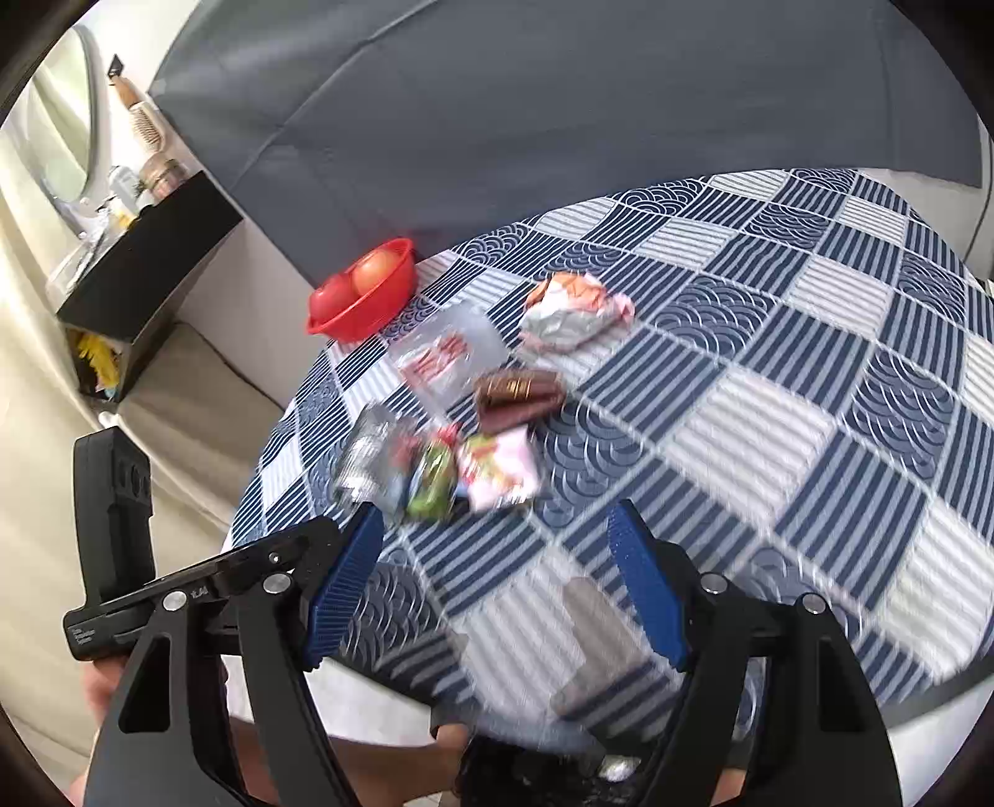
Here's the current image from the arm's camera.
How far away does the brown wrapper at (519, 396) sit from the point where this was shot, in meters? 0.246 m
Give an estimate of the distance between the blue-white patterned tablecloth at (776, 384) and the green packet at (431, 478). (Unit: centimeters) 23.8 cm
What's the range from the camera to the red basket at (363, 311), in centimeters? 48.2 cm
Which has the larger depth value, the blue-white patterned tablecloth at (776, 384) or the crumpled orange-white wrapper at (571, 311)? The crumpled orange-white wrapper
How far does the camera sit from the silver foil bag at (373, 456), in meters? 0.250 m
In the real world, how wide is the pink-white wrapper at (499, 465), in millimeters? 50 mm
